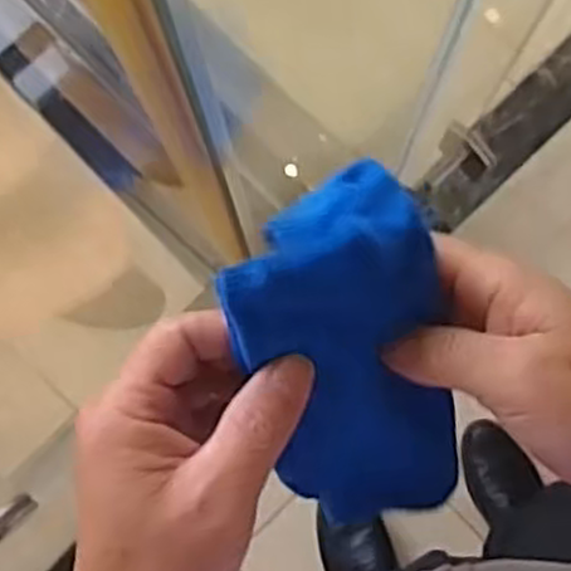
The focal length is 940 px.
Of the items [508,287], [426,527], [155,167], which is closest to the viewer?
[508,287]

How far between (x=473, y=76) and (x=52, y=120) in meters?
0.669

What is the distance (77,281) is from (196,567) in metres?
1.153

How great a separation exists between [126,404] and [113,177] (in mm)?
1216

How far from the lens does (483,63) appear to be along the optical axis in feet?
4.881

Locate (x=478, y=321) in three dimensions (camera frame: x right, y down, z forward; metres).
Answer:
(0.079, 0.015, 0.385)

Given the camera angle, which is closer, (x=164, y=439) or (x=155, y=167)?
(x=164, y=439)

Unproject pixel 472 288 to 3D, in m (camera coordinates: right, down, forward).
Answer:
(0.077, 0.001, 0.385)

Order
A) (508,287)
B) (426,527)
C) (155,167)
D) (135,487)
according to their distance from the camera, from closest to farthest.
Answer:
(135,487) < (508,287) < (426,527) < (155,167)

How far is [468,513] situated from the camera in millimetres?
1328

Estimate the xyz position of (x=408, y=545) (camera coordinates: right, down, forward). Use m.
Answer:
(0.176, 0.372, 1.339)

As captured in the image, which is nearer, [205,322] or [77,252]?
[205,322]

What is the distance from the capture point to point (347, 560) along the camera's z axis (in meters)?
1.347

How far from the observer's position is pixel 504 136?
139.3 centimetres

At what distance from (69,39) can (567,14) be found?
75.0 cm

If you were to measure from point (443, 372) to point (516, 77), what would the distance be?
1.187 metres

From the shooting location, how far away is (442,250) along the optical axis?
39.1 centimetres

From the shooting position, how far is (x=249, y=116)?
1.480m

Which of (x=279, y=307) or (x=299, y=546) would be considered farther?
(x=299, y=546)

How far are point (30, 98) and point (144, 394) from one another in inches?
50.52

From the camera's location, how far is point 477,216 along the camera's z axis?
140.6cm

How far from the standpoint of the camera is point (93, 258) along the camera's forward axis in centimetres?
146.2

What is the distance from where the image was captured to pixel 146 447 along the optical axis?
34.9 centimetres
